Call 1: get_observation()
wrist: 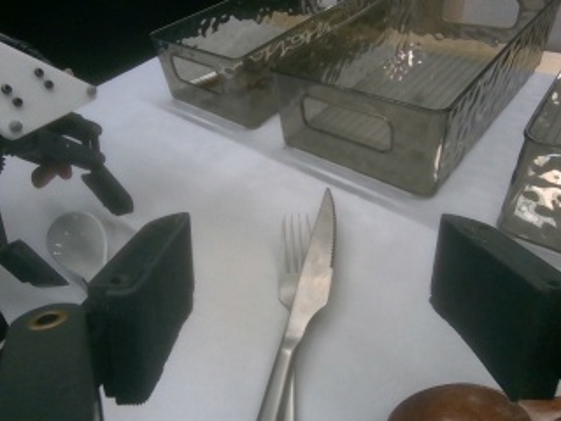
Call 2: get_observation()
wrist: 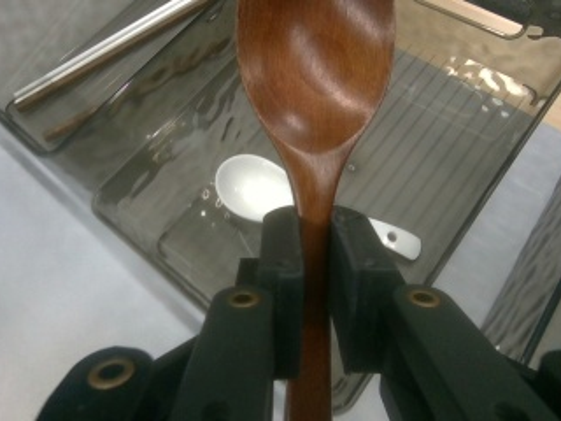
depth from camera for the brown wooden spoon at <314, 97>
8.7 cm
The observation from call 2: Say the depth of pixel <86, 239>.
26.7 cm
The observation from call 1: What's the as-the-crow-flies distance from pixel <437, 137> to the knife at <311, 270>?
12.1 cm
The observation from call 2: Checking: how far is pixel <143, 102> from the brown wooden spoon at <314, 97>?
17.7 cm
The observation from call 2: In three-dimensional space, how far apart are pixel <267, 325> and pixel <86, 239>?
24.5 cm
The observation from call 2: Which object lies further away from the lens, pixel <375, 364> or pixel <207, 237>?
Pixel <207, 237>
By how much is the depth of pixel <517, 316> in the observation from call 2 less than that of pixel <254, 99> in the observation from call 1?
20.2 cm
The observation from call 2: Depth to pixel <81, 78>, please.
32.0 cm
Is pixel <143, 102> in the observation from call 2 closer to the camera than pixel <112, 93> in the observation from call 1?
Yes
